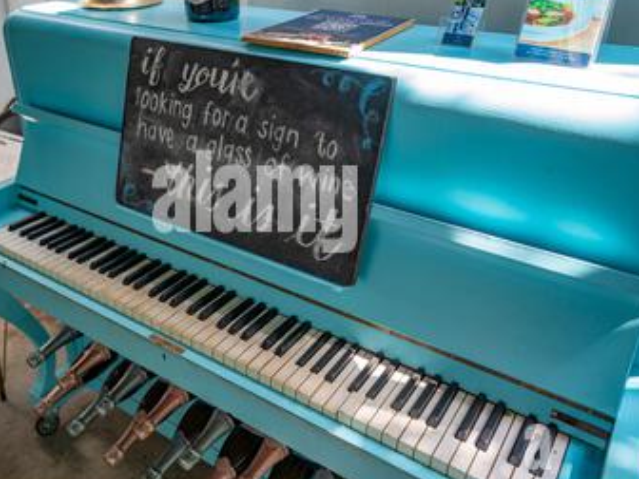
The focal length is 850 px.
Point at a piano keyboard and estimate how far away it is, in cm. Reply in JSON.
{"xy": [295, 362], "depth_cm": 127.4}
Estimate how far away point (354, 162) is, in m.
1.268
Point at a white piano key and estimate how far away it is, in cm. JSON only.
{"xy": [489, 455], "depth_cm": 111.6}
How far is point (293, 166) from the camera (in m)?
1.330
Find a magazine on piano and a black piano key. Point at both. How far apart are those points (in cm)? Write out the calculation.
Magazine on piano: at (331, 33), depth: about 136.0 cm
Black piano key: at (522, 443), depth: about 112.6 cm
Offset across the image: about 63.9 cm
Depth offset = 136.0 - 112.6 = 23.4 cm
Total distance = sqrt(offset across the image^2 + depth offset^2) = sqrt(63.9^2 + 23.4^2) = 68.0 cm
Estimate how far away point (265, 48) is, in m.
1.350
